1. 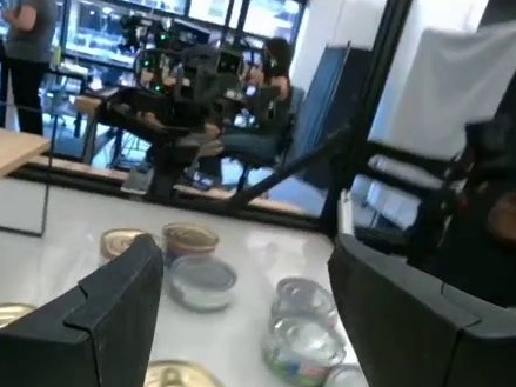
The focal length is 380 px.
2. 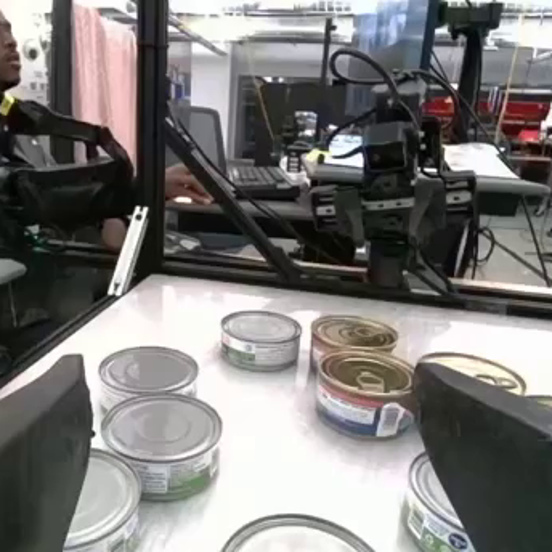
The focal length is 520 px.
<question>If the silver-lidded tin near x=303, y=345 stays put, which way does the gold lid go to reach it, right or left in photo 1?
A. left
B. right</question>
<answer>B. right</answer>
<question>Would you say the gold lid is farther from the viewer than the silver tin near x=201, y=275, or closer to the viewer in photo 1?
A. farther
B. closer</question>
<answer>B. closer</answer>
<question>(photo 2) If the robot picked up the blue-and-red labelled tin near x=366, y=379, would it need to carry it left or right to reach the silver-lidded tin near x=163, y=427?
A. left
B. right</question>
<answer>A. left</answer>
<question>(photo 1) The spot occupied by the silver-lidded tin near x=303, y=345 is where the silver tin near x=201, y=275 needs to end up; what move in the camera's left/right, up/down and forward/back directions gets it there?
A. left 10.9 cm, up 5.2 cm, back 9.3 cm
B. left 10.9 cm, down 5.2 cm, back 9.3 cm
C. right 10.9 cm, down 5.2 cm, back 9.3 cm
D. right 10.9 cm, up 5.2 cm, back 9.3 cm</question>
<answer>C. right 10.9 cm, down 5.2 cm, back 9.3 cm</answer>
